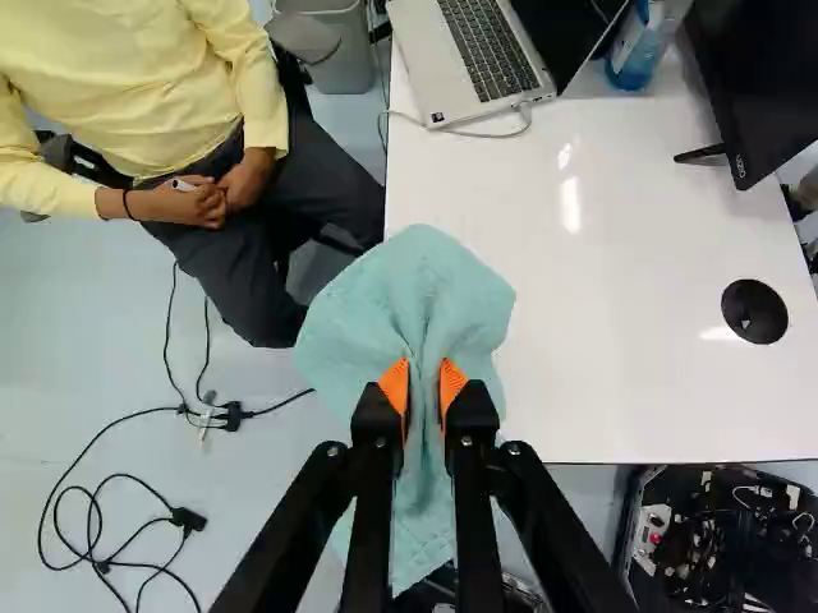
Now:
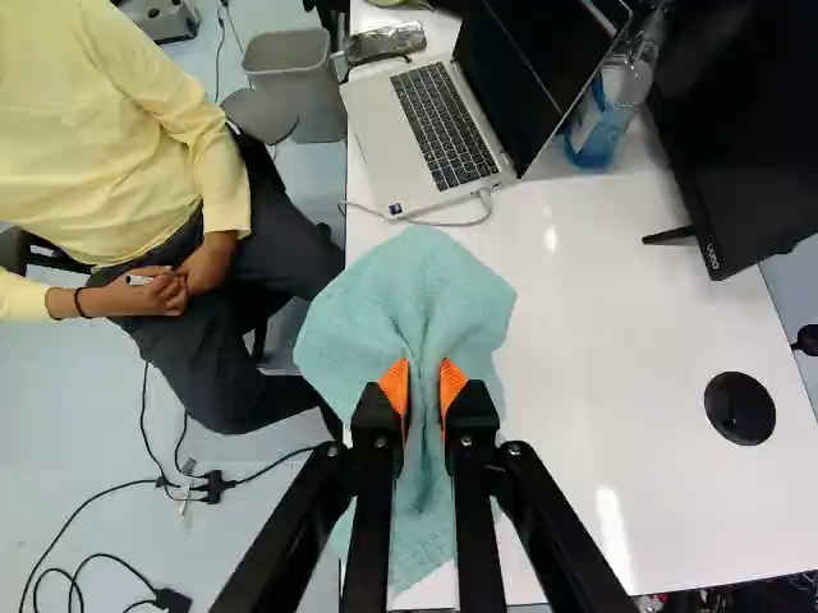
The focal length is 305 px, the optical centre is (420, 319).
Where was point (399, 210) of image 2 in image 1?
[441, 118]
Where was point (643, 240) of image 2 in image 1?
[674, 159]
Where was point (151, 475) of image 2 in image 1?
[172, 403]
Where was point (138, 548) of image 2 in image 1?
[158, 470]
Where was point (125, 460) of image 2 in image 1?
[147, 389]
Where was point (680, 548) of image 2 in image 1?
[689, 424]
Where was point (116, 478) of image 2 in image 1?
[139, 405]
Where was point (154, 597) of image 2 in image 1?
[170, 515]
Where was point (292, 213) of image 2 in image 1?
[327, 138]
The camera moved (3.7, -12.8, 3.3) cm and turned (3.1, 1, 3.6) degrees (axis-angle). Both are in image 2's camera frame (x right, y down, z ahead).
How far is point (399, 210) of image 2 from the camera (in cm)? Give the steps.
In image 1: (441, 118)
Lens distortion: small
With the camera's turn undone = (441, 118) rotated by (-3.1, -1, -3.6) degrees = (423, 140)
Disparity in y = 140 − 210 = -70 px
Pixels from centre = 140 − 319 = -179 px
Depth = (focal length × move down − pixels from centre × move ahead) / disparity = (305 × (-12.8) − (-179) × 3.3) / (-70) = (-3904 − (-590.7)) / (-70) = -3313.3 / (-70) = 47.3 cm
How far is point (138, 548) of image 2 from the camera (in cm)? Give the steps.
In image 1: (158, 470)
Lens distortion: too large to triangulate
Estimated depth ≈ 105.7 cm
